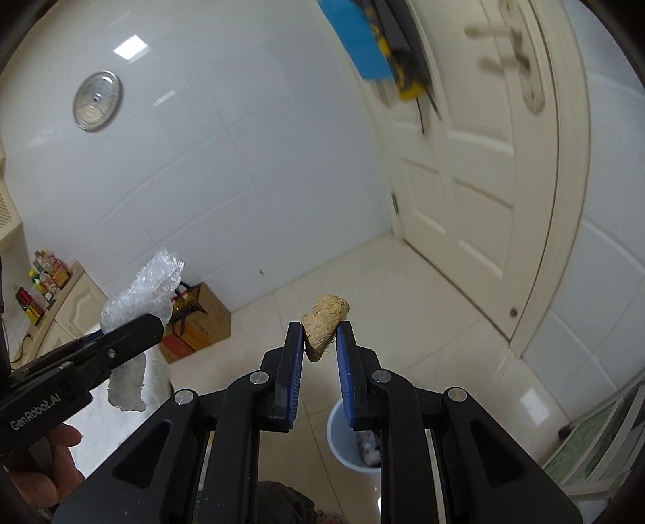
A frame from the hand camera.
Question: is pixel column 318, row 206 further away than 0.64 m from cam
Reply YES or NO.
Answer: YES.

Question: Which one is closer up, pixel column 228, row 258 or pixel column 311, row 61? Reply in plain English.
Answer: Pixel column 311, row 61 is nearer.

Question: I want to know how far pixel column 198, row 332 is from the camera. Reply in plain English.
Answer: Roughly 1.15 m.

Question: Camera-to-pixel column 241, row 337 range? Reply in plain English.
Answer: About 1.21 m from the camera.

